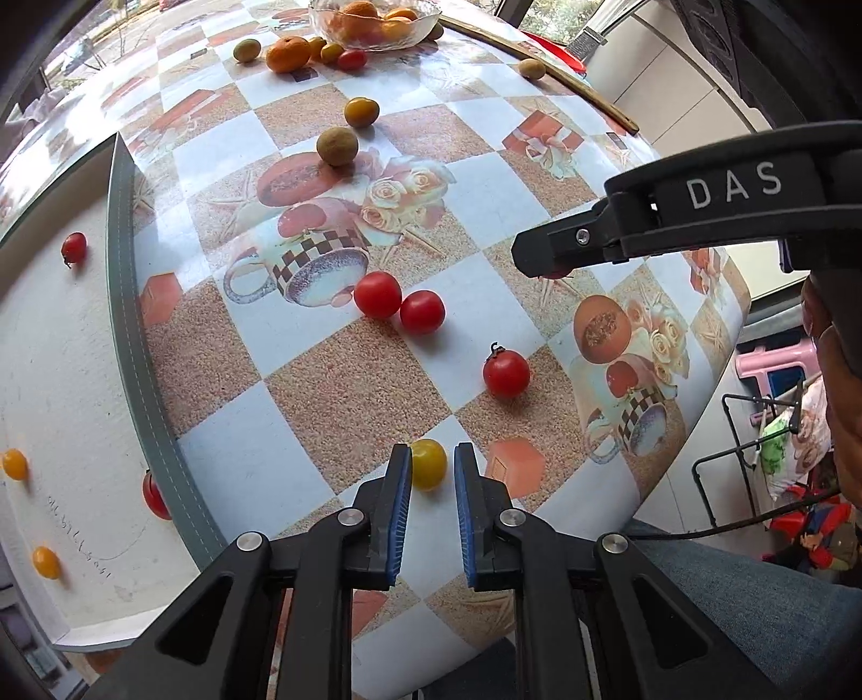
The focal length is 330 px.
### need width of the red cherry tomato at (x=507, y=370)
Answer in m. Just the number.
0.022

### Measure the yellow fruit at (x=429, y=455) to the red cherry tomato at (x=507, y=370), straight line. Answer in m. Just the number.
0.050

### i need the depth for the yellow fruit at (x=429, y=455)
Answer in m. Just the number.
0.134

